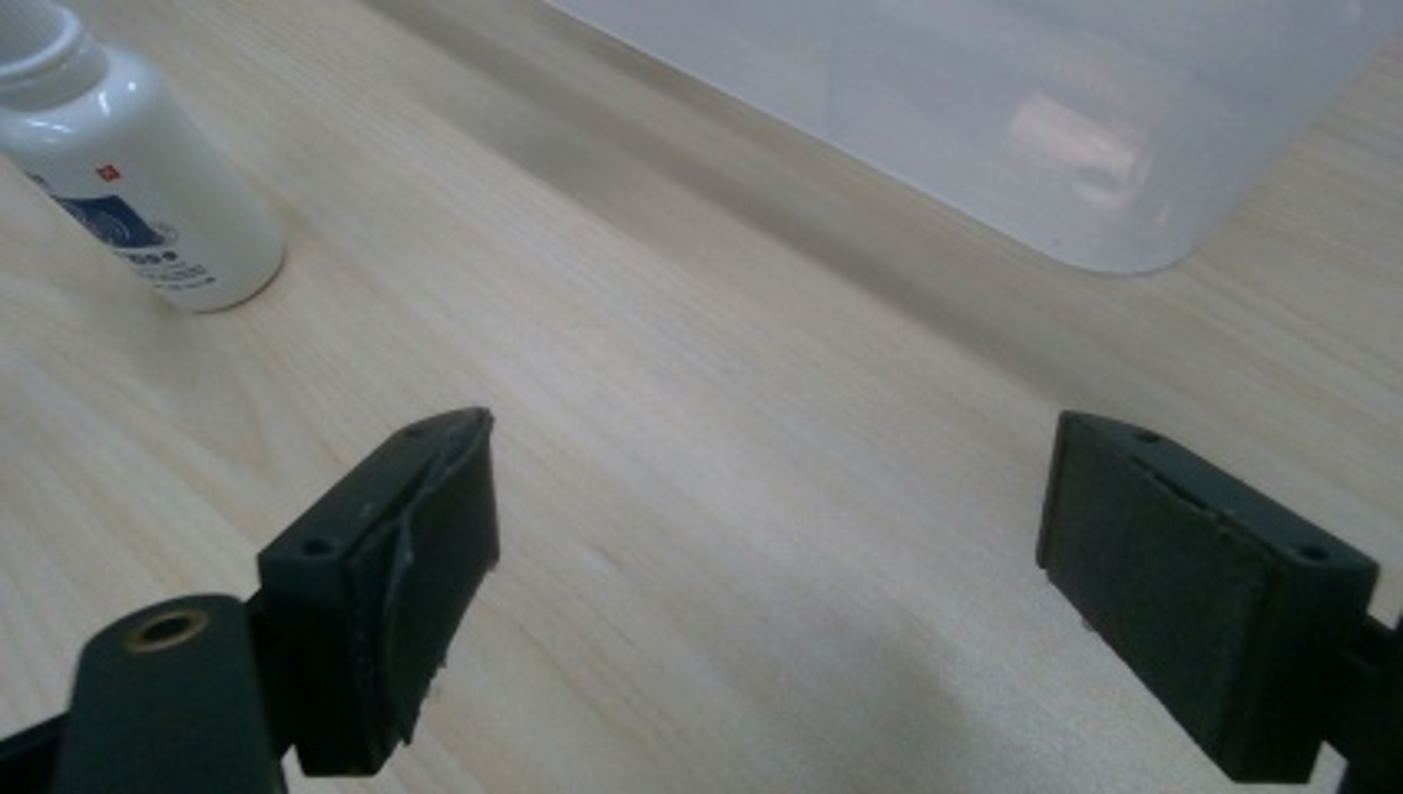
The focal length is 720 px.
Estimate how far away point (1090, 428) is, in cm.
8.6
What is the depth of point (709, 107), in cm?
20.2
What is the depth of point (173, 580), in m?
0.15
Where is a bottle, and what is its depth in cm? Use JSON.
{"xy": [134, 183], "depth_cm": 14.1}
